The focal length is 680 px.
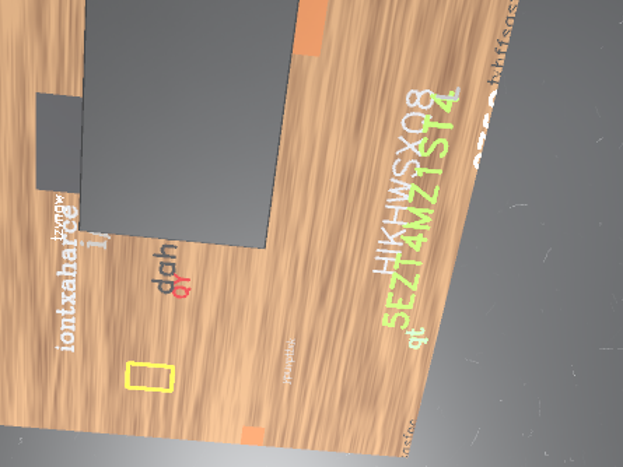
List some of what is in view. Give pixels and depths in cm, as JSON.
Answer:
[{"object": "box", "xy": [185, 77], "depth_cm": 26.1}]

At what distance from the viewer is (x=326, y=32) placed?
34.4cm

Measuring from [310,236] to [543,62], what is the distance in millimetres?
151

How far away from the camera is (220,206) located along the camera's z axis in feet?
0.925

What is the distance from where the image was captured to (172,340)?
400 millimetres

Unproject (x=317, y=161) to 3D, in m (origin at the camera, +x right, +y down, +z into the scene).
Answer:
(0.002, -0.039, 0.369)

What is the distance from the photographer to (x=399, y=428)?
441mm

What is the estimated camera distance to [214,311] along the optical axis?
1.298 feet

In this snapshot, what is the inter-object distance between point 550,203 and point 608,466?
0.194 m

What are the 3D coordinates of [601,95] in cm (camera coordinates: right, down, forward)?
(15.0, -7.2, 37.4)

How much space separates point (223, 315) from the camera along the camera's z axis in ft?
1.304

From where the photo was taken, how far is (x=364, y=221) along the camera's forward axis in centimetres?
38.5

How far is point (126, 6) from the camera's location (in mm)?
248
